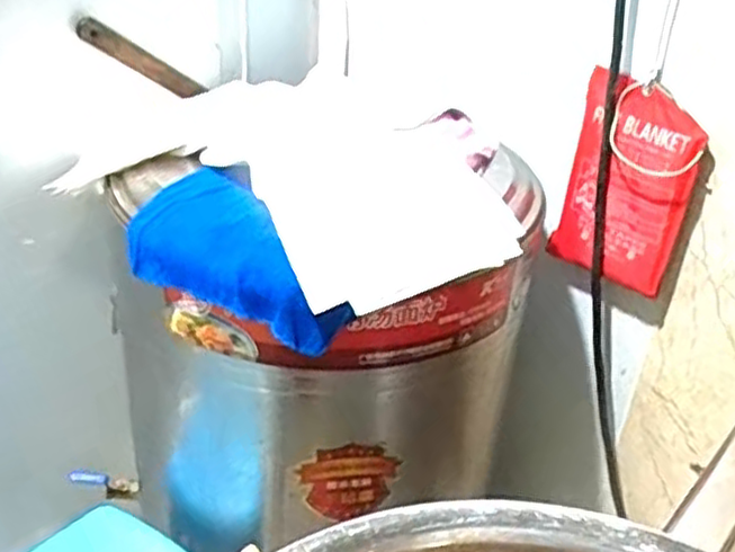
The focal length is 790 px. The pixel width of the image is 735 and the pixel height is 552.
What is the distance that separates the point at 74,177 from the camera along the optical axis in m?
1.077

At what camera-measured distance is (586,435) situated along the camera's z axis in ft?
4.736

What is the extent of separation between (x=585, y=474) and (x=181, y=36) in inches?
40.78

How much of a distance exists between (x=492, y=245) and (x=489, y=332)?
0.389 feet

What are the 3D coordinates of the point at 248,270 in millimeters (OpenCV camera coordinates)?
(-133, -6, 887)

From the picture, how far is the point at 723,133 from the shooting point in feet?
3.562

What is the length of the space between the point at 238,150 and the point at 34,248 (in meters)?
0.405

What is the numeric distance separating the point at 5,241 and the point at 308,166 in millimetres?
486

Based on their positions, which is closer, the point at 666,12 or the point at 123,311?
the point at 666,12

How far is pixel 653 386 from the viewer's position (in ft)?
4.313

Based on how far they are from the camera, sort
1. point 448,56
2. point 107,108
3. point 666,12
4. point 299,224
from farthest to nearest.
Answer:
point 448,56 > point 107,108 > point 666,12 > point 299,224

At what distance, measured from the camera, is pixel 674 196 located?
1.122 m

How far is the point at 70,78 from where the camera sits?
3.727ft

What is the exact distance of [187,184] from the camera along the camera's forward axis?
99.2 centimetres

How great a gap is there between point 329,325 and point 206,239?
0.176 metres

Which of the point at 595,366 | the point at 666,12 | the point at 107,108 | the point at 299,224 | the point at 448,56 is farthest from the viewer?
the point at 448,56

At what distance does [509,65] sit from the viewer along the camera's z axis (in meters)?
1.519

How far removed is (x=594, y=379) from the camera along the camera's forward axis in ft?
4.480

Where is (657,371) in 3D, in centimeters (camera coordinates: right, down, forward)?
(47.8, 15.7, 130.1)

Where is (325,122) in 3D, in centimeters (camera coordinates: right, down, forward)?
(-6.0, -22.1, 114.2)

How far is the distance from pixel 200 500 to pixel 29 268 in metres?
0.457

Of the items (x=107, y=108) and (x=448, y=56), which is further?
(x=448, y=56)

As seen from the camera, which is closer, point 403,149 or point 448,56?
point 403,149
